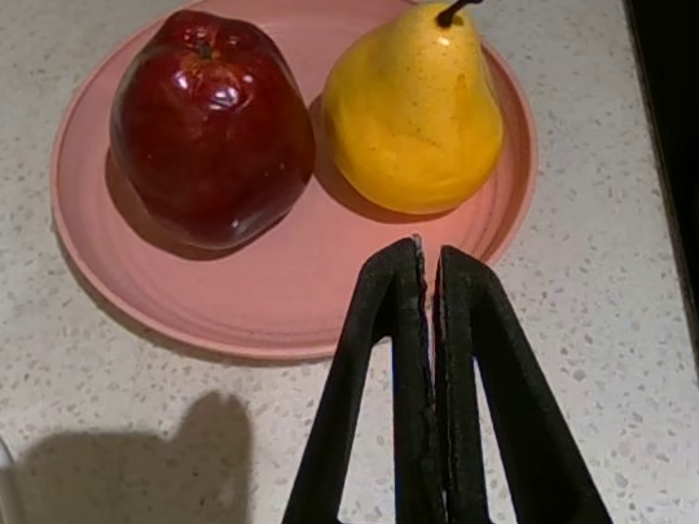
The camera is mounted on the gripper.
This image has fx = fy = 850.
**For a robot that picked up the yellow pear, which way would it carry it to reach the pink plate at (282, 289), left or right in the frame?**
Left.

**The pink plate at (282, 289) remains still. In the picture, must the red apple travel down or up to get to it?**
Down.

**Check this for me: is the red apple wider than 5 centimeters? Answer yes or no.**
Yes.

